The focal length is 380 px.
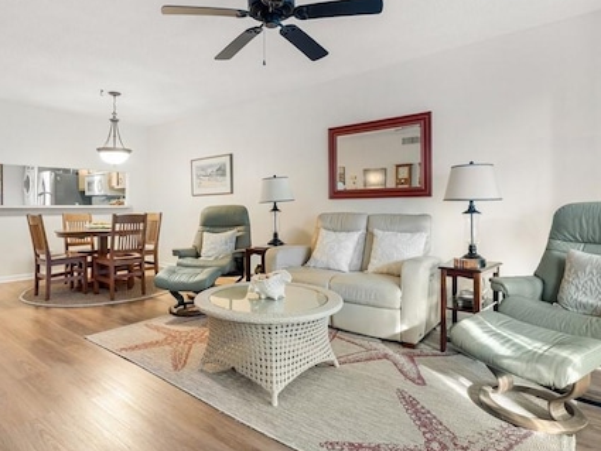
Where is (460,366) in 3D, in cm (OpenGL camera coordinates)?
(104, -93, -267)

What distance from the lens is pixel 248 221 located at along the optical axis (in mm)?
4508

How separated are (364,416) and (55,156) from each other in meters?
5.69

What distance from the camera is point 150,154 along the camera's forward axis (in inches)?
262

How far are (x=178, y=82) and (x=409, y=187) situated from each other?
2.83m

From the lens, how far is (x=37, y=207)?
210 inches

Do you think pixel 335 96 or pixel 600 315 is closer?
pixel 600 315

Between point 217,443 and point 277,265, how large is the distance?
6.62 feet

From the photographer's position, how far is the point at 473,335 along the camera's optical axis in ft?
7.10

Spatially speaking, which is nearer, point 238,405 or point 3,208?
point 238,405

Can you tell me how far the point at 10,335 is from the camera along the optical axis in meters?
2.96

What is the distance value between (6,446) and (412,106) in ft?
12.9

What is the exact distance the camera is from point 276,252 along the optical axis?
371cm

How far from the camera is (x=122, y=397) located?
6.89 ft

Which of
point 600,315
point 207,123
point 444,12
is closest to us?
point 600,315

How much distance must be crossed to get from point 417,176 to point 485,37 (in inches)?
51.3

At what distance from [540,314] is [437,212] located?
149 centimetres

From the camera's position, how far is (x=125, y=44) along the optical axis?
3203 millimetres

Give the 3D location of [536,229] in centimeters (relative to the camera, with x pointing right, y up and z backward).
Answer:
(191, -3, -334)

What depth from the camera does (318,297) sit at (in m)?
2.60

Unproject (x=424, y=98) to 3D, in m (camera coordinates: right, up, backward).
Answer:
(1.19, 1.24, -3.80)

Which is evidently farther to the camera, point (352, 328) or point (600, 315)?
point (352, 328)

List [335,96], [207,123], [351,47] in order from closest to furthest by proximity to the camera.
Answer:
[351,47]
[335,96]
[207,123]
